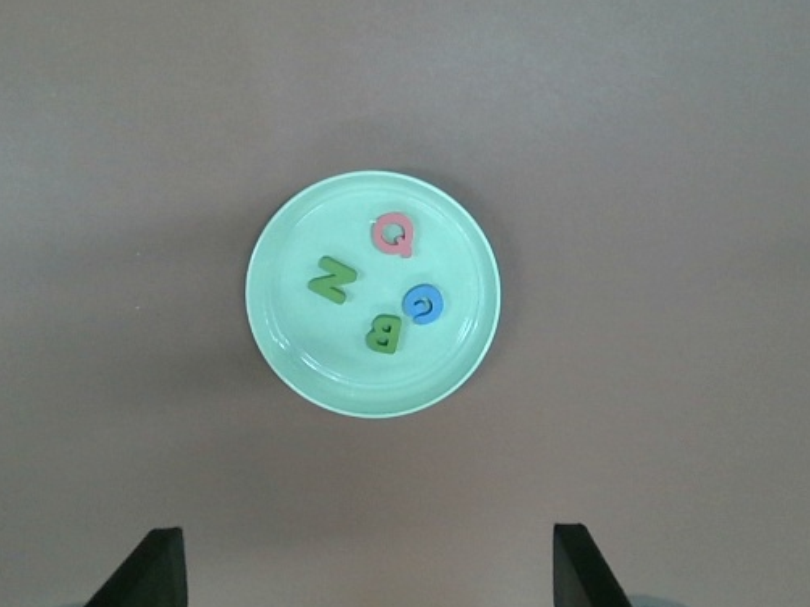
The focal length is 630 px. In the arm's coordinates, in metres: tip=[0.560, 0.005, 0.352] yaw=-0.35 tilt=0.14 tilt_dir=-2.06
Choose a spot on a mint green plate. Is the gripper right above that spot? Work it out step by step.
Mint green plate: pixel (365, 351)
Where the gripper would land: (401, 273)
Offset right in the image ≈ -0.031 m
Offset up in the image ≈ -0.064 m
Image right, in the arm's axes = (cos(yaw), sin(yaw)) = (cos(-0.35), sin(-0.35)) = (0.939, -0.343)
Image up, in the arm's axes = (-sin(yaw), cos(yaw)) = (0.343, 0.939)
Move = offset right * image right + offset up * image up = -0.031 * (0.939, -0.343) + (-0.064) * (0.343, 0.939) = (-0.051, -0.049) m
New position = tip + move = (0.560, 0.005) + (-0.051, -0.049) = (0.509, -0.044) m
Length of the move = sqrt((-0.051)^2 + (-0.049)^2) = 0.071 m
Lined up (within 0.02 m)? 0.071 >= 0.02, so no
